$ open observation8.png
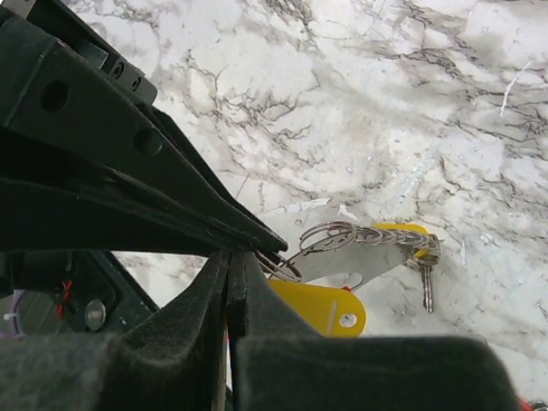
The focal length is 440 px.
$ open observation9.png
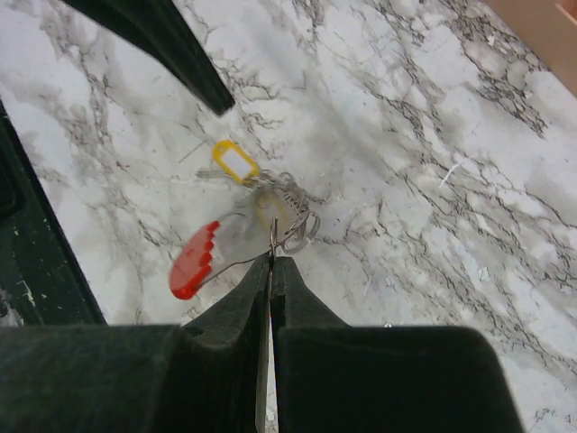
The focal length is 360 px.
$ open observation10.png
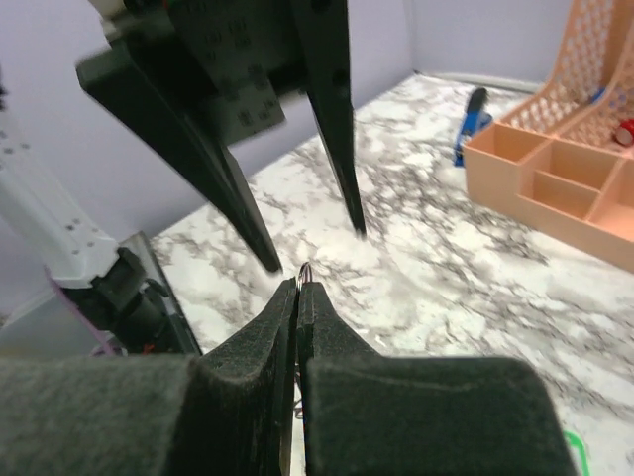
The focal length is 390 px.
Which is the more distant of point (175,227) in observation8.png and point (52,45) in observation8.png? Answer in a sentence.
When point (175,227) in observation8.png and point (52,45) in observation8.png are compared by camera distance, the farther is point (175,227) in observation8.png.
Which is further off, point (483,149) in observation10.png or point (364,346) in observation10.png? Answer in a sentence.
Of the two, point (483,149) in observation10.png and point (364,346) in observation10.png, the farther is point (483,149) in observation10.png.
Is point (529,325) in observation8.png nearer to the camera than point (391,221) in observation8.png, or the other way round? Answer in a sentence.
Of point (391,221) in observation8.png and point (529,325) in observation8.png, the lower depth value goes to point (529,325) in observation8.png.
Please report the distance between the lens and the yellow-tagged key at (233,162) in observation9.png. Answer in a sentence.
The estimated depth of the yellow-tagged key at (233,162) in observation9.png from the camera is 30.3 centimetres.
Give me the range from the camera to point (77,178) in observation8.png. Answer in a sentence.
Looking through the camera, point (77,178) in observation8.png is about 11.6 centimetres away.
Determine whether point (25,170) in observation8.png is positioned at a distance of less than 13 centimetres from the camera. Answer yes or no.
Yes
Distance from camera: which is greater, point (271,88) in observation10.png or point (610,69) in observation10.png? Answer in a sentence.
Of point (271,88) in observation10.png and point (610,69) in observation10.png, the one with the larger depth is point (610,69) in observation10.png.
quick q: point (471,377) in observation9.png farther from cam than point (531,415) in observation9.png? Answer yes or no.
No
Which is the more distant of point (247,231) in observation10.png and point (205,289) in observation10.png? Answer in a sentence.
Comparing point (247,231) in observation10.png with point (205,289) in observation10.png, the object at greater depth is point (205,289) in observation10.png.
